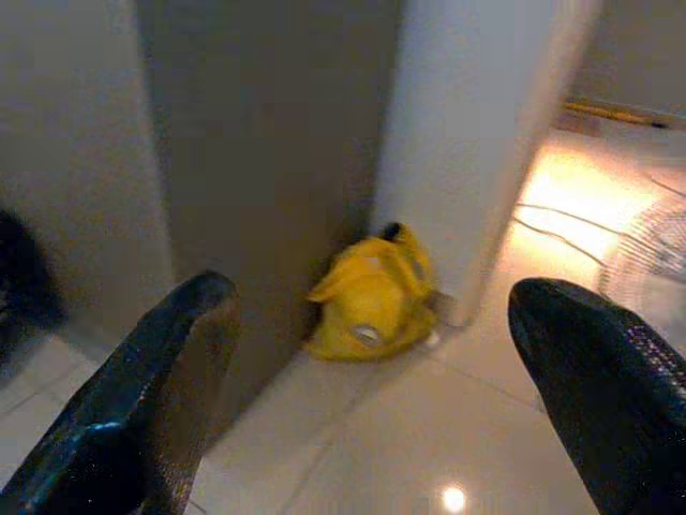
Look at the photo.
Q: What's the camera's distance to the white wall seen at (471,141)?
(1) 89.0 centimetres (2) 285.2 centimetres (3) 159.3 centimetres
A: (1) 89.0 centimetres
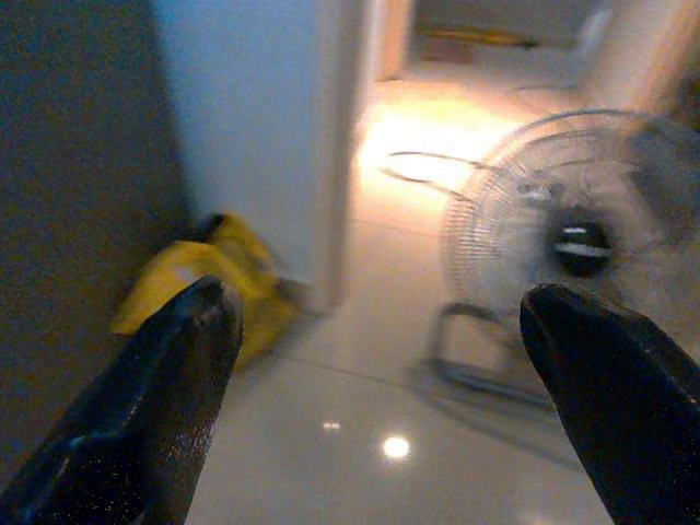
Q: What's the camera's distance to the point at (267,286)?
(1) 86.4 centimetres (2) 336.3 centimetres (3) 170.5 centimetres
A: (1) 86.4 centimetres
